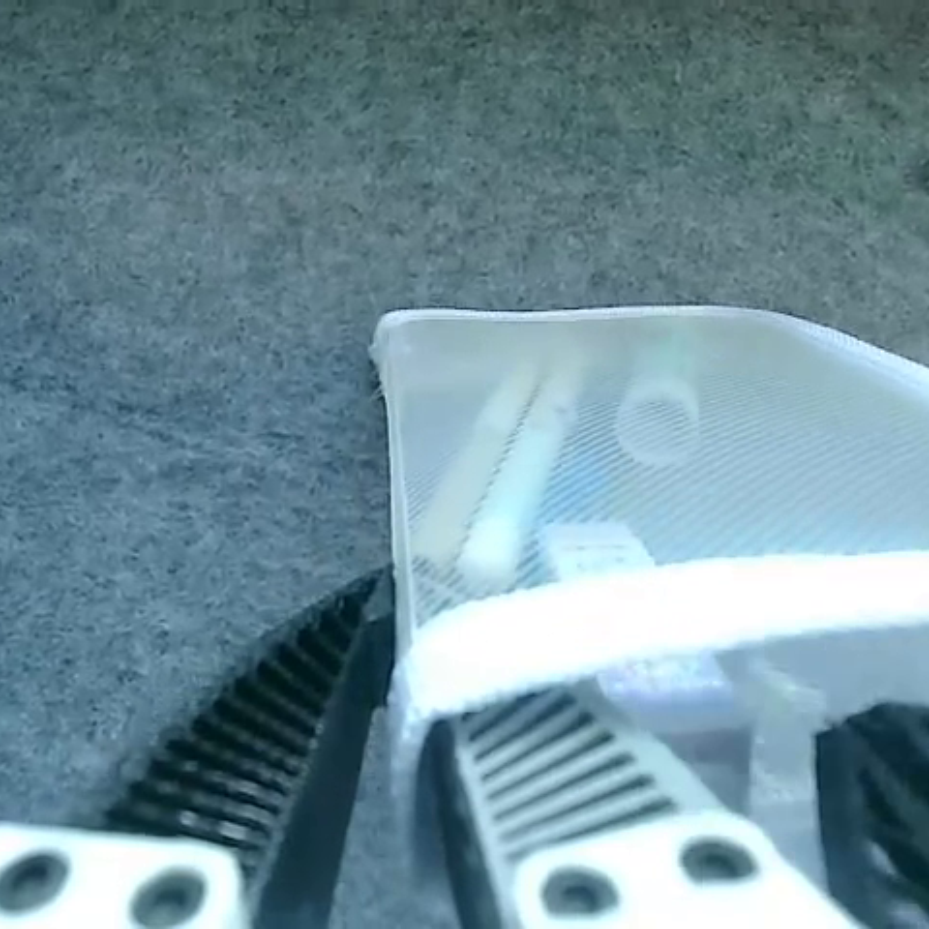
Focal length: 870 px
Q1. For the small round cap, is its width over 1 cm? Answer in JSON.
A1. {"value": true}

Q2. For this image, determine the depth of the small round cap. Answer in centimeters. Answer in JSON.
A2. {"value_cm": 26.8}

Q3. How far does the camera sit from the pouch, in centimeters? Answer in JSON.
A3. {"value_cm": 25.9}

